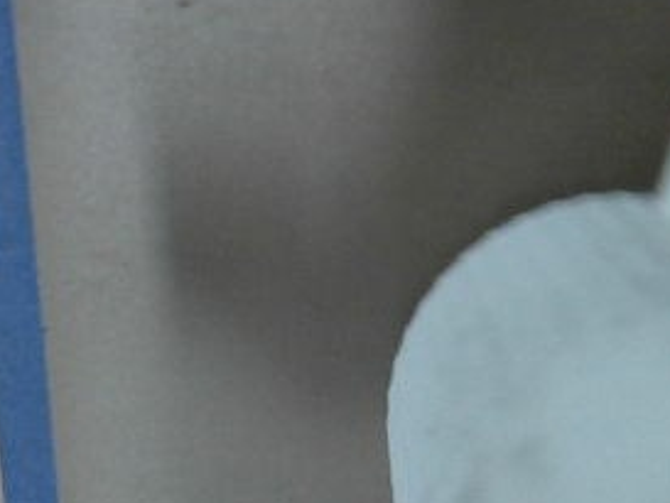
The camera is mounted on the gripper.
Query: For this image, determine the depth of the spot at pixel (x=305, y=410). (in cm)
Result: 21 centimeters
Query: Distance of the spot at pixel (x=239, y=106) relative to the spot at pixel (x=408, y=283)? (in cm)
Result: 4 centimeters
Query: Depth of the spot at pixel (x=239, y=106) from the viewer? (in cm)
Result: 19 centimeters
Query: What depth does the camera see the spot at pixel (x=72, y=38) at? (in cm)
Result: 18 centimeters
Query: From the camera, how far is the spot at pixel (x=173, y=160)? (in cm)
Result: 19 centimeters
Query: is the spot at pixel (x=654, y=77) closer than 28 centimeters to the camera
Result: yes
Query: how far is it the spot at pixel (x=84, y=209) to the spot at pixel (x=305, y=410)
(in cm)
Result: 5 centimeters
